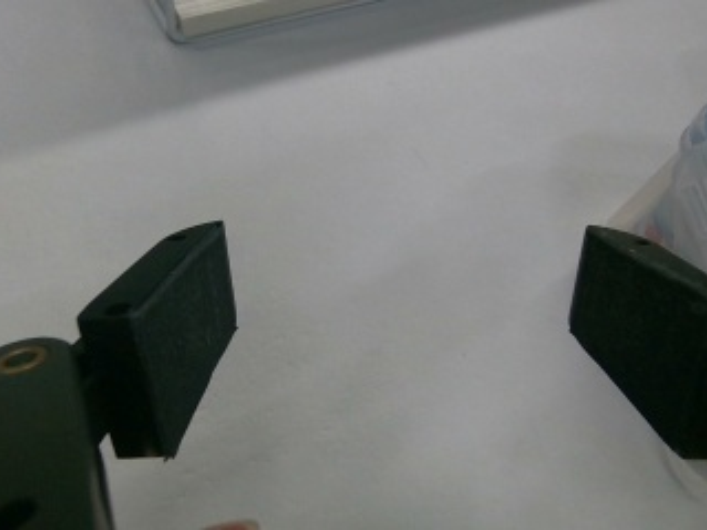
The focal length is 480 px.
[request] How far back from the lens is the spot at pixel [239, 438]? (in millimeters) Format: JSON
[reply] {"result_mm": 149}
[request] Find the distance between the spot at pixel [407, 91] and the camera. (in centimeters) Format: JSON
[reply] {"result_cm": 23.1}
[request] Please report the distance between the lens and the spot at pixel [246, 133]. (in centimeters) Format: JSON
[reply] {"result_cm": 20.7}
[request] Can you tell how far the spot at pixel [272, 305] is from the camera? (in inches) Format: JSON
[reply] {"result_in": 6.7}
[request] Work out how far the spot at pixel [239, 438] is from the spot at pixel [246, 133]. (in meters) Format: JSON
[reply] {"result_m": 0.124}
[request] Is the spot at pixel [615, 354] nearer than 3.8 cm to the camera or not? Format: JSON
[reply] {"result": false}
